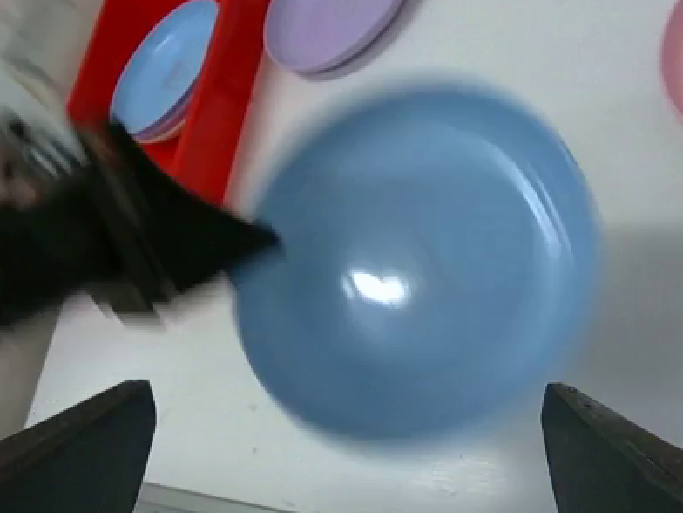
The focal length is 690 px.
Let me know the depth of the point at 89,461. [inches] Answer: 4.6in
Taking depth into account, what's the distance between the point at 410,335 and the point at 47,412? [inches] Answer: 24.6in
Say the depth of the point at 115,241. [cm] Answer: 30.0cm
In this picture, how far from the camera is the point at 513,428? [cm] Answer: 45.7cm
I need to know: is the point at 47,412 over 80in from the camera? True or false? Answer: false
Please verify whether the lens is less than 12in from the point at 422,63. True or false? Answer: false
